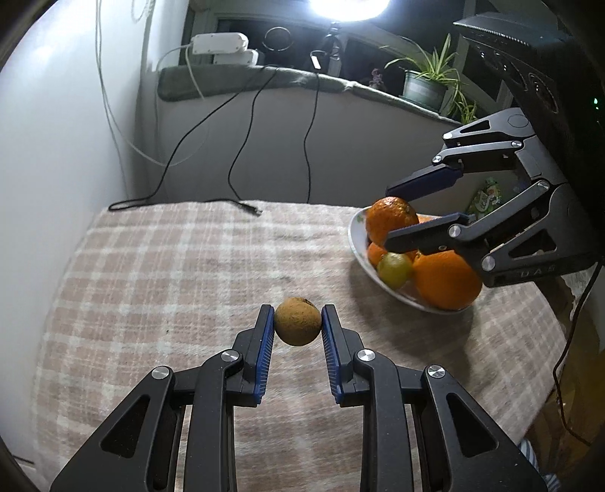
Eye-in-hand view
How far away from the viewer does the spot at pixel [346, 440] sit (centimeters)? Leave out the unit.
12.2

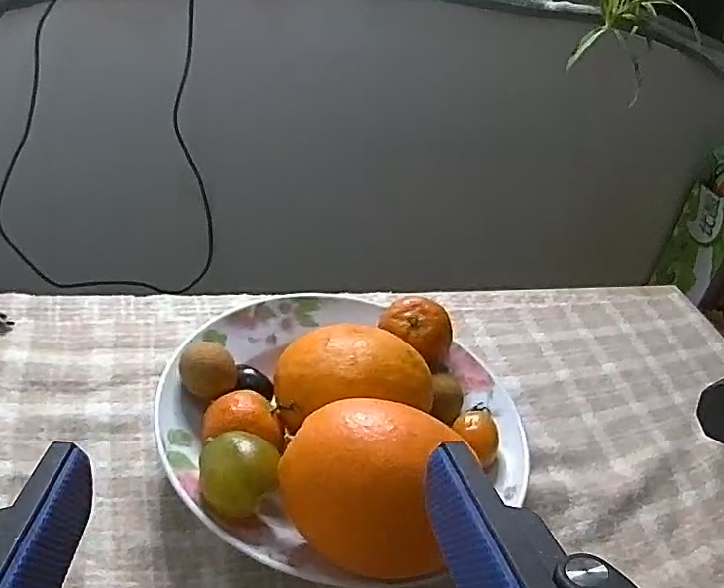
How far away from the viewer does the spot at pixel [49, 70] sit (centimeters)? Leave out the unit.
48.1

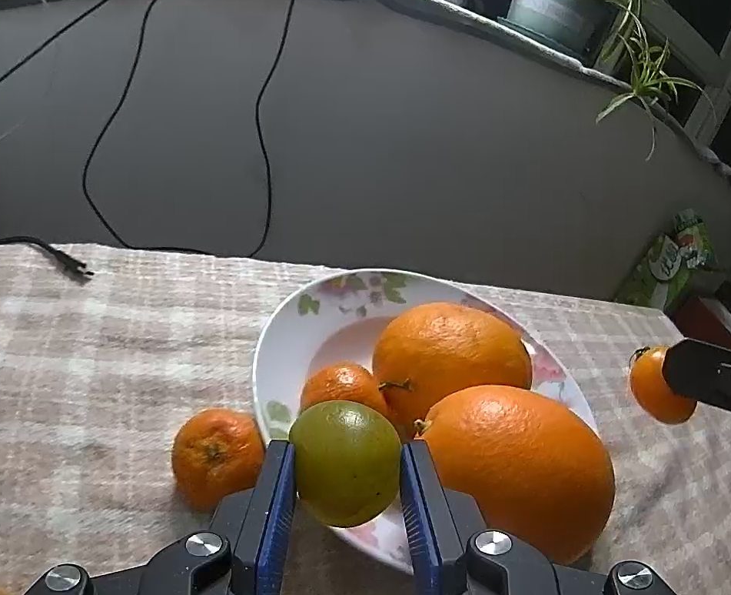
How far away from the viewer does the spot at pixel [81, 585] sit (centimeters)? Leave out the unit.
5.8

